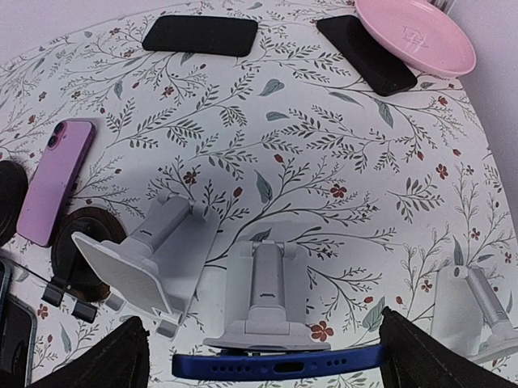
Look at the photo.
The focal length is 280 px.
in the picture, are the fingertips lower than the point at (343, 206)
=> yes
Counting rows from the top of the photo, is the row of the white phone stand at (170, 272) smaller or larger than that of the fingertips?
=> smaller
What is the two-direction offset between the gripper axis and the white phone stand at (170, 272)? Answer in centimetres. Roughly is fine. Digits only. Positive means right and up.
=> -8, -7
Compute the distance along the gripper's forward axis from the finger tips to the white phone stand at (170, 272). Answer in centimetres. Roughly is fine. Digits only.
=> 11
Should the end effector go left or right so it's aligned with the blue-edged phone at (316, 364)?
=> right
